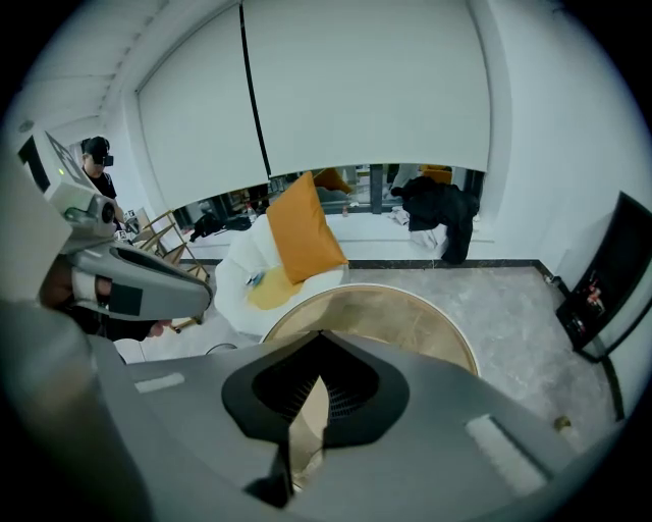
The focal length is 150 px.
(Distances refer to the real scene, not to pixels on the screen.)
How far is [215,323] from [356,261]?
1197 millimetres

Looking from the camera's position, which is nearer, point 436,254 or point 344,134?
point 344,134

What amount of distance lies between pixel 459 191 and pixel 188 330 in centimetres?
231.5

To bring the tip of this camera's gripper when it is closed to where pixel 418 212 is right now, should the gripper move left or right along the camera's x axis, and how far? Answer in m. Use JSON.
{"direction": "right", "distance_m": 0.650}

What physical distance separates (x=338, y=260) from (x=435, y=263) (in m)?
0.950

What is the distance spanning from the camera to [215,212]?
1.491 metres

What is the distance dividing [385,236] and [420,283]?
18.29 inches

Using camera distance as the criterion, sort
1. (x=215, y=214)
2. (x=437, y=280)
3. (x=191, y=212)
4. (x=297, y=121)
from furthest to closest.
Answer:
(x=191, y=212), (x=215, y=214), (x=437, y=280), (x=297, y=121)

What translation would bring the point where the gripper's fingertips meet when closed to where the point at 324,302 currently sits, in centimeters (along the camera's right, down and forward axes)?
(0.9, 11.1, 43.2)

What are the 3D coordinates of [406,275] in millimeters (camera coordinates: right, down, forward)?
(673, 156, 1153)

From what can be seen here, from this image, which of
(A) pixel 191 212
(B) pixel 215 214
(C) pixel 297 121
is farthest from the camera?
(A) pixel 191 212

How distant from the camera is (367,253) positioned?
117.8 cm

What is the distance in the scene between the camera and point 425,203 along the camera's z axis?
93.0 centimetres

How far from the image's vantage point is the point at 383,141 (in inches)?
33.58

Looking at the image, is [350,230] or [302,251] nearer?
[302,251]

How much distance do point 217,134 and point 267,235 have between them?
3.315 feet

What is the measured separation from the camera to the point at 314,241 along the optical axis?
28.62 inches

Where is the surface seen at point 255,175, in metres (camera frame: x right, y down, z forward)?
(-0.567, -0.666, 1.129)

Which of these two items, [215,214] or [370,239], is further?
[215,214]

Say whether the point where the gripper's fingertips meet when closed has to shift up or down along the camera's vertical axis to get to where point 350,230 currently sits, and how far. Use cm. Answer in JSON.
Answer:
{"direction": "up", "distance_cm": 24.5}

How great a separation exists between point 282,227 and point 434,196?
1.051 metres

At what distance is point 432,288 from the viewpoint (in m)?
1.013

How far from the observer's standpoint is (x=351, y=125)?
826mm

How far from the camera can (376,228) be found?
1.083m

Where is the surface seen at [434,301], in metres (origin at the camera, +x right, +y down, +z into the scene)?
(0.776, 0.314, 0.923)

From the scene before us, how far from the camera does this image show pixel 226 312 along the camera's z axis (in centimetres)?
80.2

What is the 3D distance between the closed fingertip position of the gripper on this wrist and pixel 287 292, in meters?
0.822
